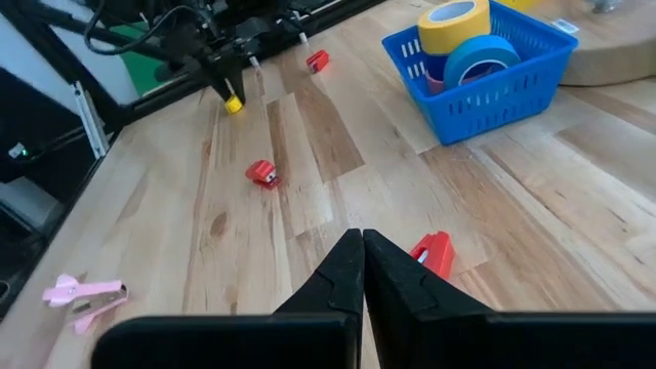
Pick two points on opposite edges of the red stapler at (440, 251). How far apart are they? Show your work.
True span: about 2.2 cm
Edges: (421, 238), (452, 260)
Span in the image = sqrt((452 - 421)^2 + (260 - 238)^2) = 38 px
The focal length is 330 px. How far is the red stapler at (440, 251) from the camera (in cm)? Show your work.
Depth = focal length * true span / span in the image = 330 * 2.2 / 38 = 19.1 cm
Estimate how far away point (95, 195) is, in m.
0.487
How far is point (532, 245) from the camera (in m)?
0.196
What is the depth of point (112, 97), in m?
0.659
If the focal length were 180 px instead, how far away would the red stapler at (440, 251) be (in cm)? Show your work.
Depth = focal length * true span / span in the image = 180 * 2.2 / 38 = 10.4 cm
